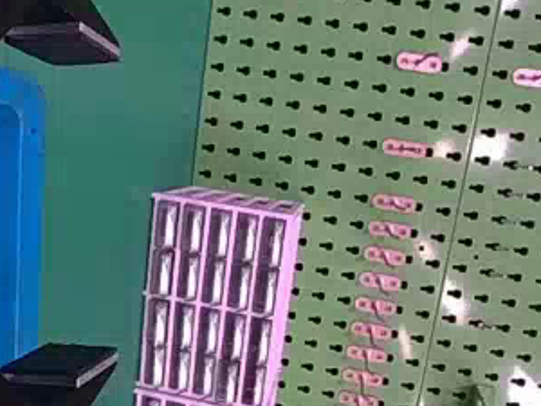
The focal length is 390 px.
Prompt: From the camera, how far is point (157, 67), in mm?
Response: Point (157, 67) sits about 575 millimetres away.

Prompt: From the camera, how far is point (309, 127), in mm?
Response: Point (309, 127) sits about 708 millimetres away.

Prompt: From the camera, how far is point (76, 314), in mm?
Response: Point (76, 314) sits about 487 millimetres away.

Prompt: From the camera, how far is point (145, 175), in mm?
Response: Point (145, 175) sits about 591 millimetres away.

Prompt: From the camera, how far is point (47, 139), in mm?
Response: Point (47, 139) sits about 398 millimetres away.

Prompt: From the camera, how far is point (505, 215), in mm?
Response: Point (505, 215) sits about 659 millimetres away.

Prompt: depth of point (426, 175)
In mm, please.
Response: It's about 679 millimetres away.

